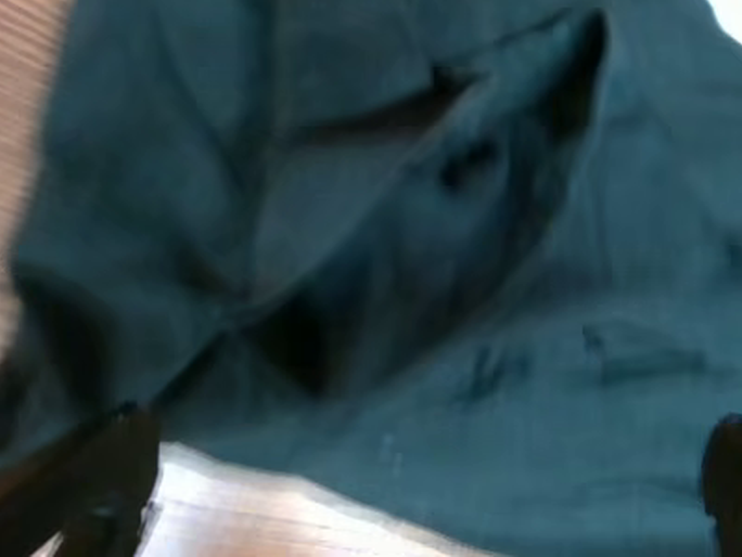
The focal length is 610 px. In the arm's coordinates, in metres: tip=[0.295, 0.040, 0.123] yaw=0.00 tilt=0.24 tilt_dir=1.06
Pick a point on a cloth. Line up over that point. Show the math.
Cloth: pixel (457, 231)
Where the gripper would land: (391, 233)
Offset right in the image ≈ 0.024 m
Offset up in the image ≈ 0.000 m
Image right, in the arm's axes = (cos(yaw), sin(yaw)) = (cos(0.00), sin(0.00)) = (1.000, 0.000)
Image up, in the arm's axes = (-sin(yaw), cos(yaw)) = (0.000, 1.000)
Move = offset right · image right + offset up · image up = 0.024 · (1.000, 0.000) + 0.000 · (0.000, 1.000) = (0.024, 0.000) m
Target = tip + move = (0.295, 0.040) + (0.024, 0.000) = (0.319, 0.040) m
Distance to move = √(0.024² + 0.000²) = 0.024 m
Lined up before moving (within 0.02 m)? 0.024 ≥ 0.02, so no
